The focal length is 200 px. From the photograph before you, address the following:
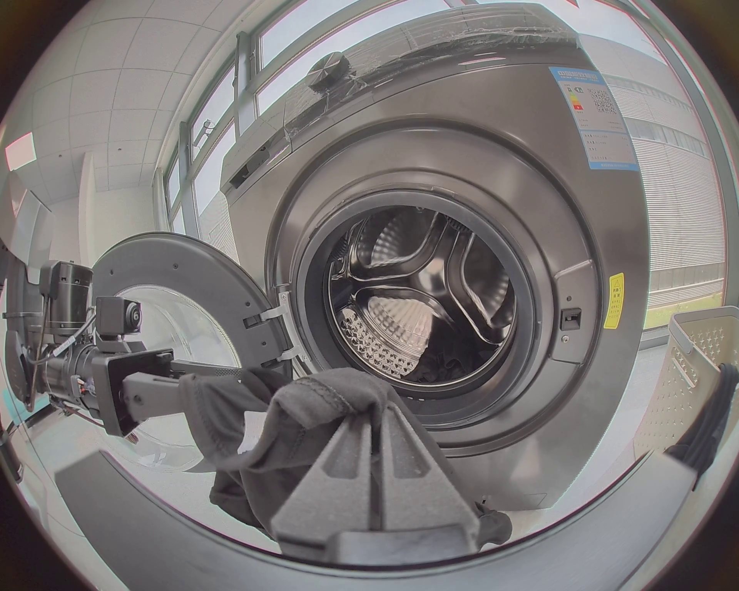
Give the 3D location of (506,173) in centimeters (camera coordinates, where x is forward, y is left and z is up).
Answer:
(13.8, -11.9, 10.7)

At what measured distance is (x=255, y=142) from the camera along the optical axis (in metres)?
0.238

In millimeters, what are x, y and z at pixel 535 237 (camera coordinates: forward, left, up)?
(145, -149, 51)

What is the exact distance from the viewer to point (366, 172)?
19.9cm

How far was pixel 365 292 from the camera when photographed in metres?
0.600

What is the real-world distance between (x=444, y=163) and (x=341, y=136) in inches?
4.71

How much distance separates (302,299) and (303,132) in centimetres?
23.1

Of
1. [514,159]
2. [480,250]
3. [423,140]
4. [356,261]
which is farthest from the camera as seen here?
[356,261]

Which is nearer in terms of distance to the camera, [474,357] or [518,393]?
[518,393]

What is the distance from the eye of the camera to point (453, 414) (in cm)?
23.7

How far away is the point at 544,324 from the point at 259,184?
413 millimetres

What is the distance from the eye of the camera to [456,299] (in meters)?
0.461

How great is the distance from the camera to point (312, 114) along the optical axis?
0.187 m

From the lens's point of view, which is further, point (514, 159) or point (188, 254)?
point (188, 254)

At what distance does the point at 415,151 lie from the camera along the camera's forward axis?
0.552 feet

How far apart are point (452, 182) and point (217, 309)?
1.128ft

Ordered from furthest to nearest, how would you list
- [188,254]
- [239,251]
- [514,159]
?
[239,251], [188,254], [514,159]

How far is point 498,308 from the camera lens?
441mm

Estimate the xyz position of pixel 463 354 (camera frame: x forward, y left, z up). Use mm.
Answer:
(378, -188, -123)

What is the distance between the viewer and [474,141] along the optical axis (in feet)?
0.457

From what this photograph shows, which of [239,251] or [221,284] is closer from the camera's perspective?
[221,284]

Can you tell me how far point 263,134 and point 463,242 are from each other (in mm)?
439

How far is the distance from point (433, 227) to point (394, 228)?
0.105 meters
